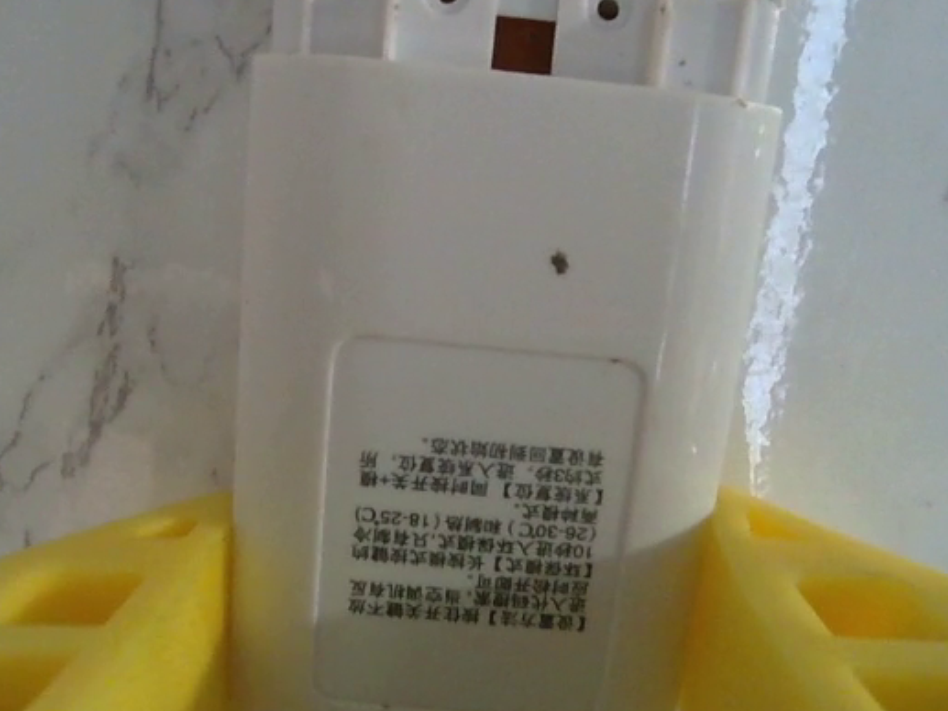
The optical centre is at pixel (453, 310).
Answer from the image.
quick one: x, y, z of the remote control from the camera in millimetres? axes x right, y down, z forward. [3, -6, 63]
